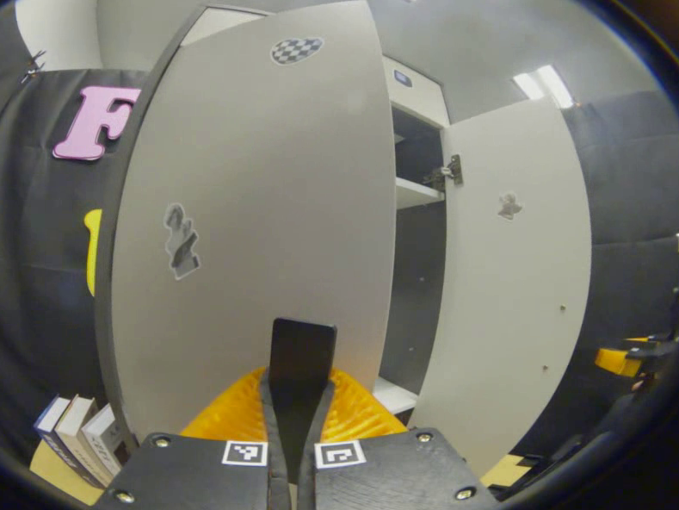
Prompt: What distance separates the spot at pixel [79, 307] from the camera?
1: 10.7 centimetres 2: 5.3 centimetres 3: 15.2 centimetres 4: 7.6 centimetres
Response: 1

Prompt: Report the depth value at the spot at pixel [59, 220].
1: 16.4 centimetres 2: 9.8 centimetres 3: 27.5 centimetres 4: 46.1 centimetres
Response: 2

Prompt: How far does the camera sit from the spot at pixel [101, 138]?
1: 5.3 centimetres 2: 11.6 centimetres
Response: 2

